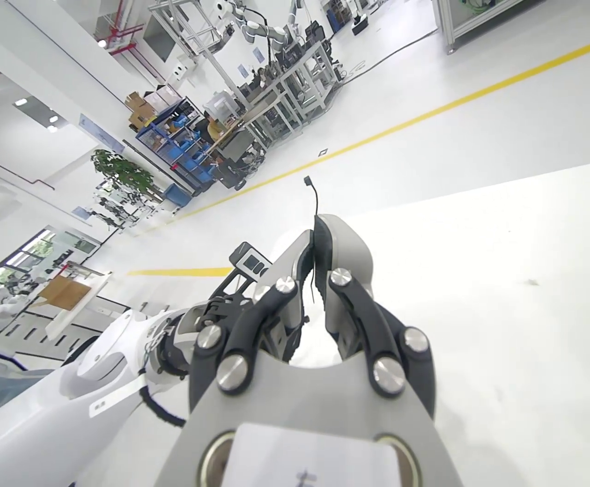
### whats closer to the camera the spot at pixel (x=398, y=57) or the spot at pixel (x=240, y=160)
The spot at pixel (x=398, y=57) is nearer.

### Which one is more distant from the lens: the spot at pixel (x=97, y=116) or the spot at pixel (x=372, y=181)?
My answer is the spot at pixel (x=97, y=116).

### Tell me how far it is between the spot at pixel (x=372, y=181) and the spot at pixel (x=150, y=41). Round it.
The distance is about 6.7 m.

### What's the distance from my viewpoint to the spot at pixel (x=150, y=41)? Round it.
I'd say 4.9 m.

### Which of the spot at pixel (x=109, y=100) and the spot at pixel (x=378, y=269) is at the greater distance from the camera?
The spot at pixel (x=109, y=100) sits farther back.

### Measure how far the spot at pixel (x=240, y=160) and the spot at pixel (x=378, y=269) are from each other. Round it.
The distance is about 4.2 m.

